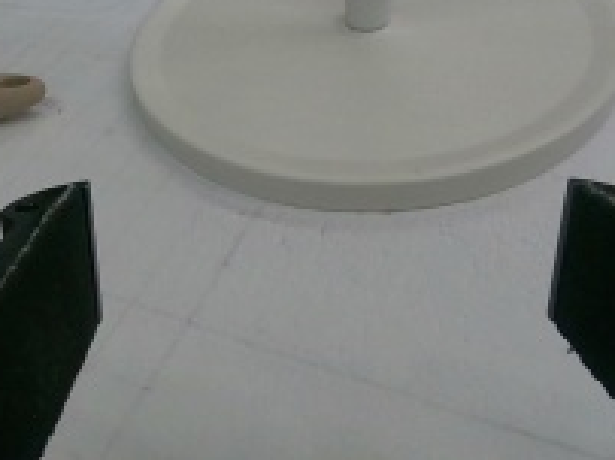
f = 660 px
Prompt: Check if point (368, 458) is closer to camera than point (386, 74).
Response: yep

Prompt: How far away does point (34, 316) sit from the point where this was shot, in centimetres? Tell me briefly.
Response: About 7.9 centimeters from the camera.

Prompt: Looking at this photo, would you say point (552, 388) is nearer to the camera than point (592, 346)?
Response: nope

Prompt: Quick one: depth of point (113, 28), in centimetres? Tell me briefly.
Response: Looks like 32.0 centimeters.

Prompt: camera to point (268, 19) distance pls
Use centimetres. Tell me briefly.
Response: Approximately 29.2 centimeters.

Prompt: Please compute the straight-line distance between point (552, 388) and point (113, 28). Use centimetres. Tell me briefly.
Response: 25.8 centimeters or so.

